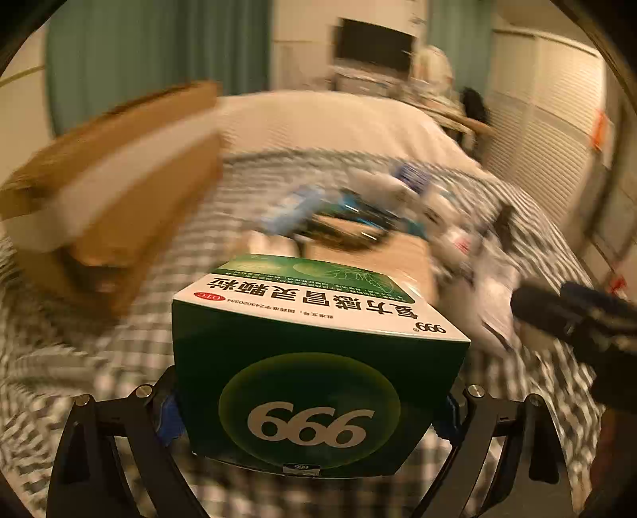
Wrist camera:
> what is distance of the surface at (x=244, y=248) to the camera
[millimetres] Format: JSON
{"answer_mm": 160}
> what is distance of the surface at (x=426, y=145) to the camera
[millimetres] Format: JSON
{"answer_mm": 431}
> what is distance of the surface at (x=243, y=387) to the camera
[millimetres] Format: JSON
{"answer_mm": 64}
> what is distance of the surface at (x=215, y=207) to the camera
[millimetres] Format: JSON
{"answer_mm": 264}
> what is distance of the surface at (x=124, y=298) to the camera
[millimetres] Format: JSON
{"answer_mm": 156}
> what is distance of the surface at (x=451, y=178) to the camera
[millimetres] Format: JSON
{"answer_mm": 345}
